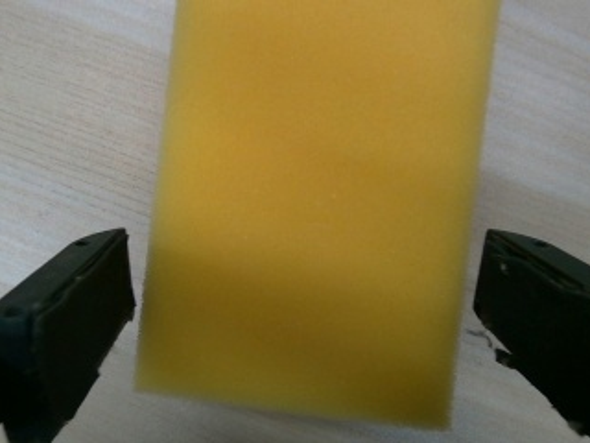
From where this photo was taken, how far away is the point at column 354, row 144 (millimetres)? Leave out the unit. 77
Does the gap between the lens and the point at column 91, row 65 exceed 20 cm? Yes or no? no
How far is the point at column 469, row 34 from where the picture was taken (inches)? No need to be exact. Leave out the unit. 3
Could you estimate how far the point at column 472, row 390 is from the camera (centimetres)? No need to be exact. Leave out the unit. 12
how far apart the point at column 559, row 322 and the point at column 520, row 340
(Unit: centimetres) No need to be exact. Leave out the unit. 1
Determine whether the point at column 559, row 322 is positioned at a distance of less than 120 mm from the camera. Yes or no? yes
